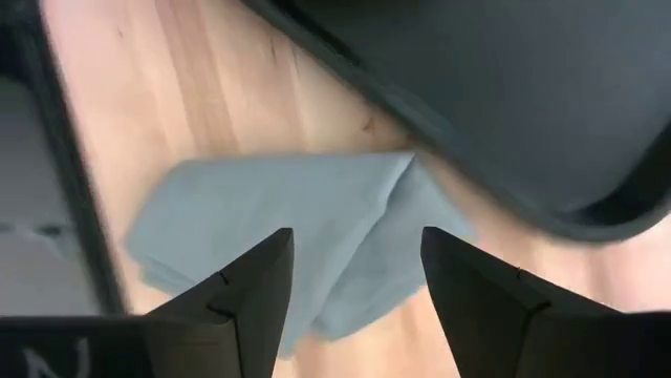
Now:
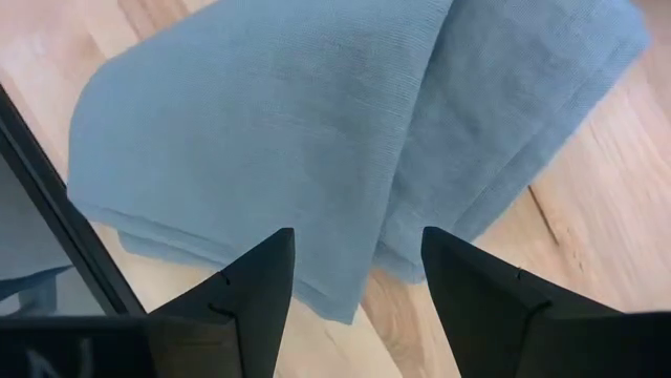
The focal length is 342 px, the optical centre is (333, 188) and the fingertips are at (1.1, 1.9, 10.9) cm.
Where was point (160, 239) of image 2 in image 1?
[171, 281]
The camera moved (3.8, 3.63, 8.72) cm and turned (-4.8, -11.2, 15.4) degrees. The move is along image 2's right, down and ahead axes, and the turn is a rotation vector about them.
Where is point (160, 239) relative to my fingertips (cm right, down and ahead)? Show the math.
Match in image 1: (171, 281)
Lens distortion: small
Without the rotation = (171, 281) rotated by (4.8, 11.2, -15.4) degrees = (272, 274)
Disparity in x = 272 - 160 = 112 px
Pixels from centre = 272 - 333 = -61 px
Depth = (focal length * move right - pixels from centre * move ahead) / disparity = (342 * 3.8 - (-61) * 8.72) / 112 = (1299.6 - (-531.92)) / 112 = 1831.52 / 112 = 16.4 cm
Right of the camera = (x - centre x) * depth / focal length = (160 - 333) * 16.4 / 342 = -8.3 cm
Down from the camera = (y - centre y) * depth / focal length = (239 - 188) * 16.4 / 342 = 2.4 cm
From the fingertips = (right, down, depth) - fingertips = (-8.3, 2.4, 16.4) - (1.1, 1.9, 10.9) = (-9.4, 0.5, 5.5) cm
Between the fingers? no
